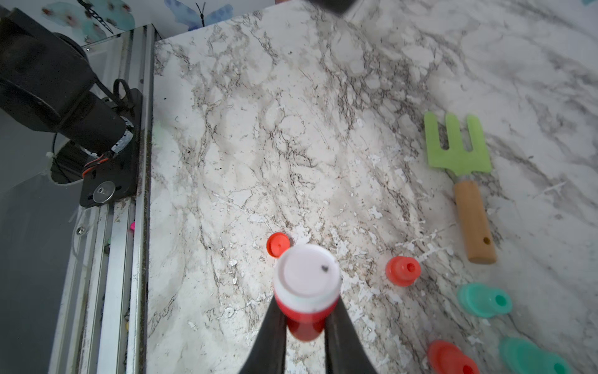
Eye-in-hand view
Tell me the width of the rounded red cylindrical stamp at <293, 277> in the real world.

Approx. 2.3 cm

Please compare the red flanged plastic cap at <279, 243> and the rounded red cylindrical stamp at <293, 277> and say which is nearer to the camera.

The rounded red cylindrical stamp

